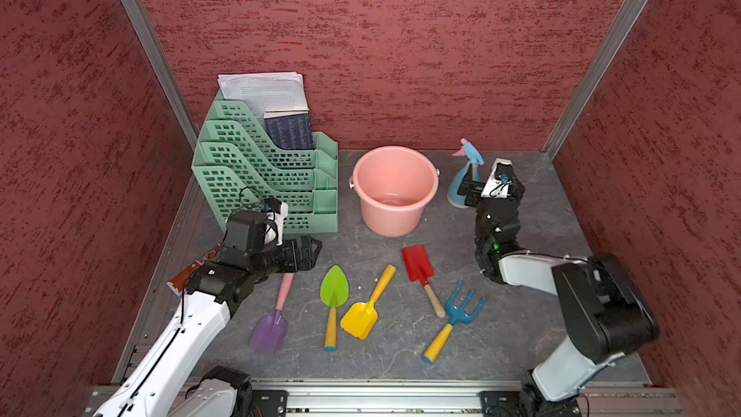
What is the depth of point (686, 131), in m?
0.749
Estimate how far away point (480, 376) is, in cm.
80.4
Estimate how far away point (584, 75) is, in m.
1.035
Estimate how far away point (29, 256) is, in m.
0.622
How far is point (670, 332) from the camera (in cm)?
78.8
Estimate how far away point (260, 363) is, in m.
0.818
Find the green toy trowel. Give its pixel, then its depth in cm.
(334, 284), 92.7 cm
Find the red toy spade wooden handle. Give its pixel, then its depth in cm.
(420, 268), 96.2 cm
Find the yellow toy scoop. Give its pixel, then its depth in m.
(359, 320), 0.869 m
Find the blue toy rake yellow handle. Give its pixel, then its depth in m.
(457, 316), 0.894 m
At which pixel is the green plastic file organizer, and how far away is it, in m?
(235, 165), 0.922 m
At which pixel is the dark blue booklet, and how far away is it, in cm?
(290, 132), 110.0 cm
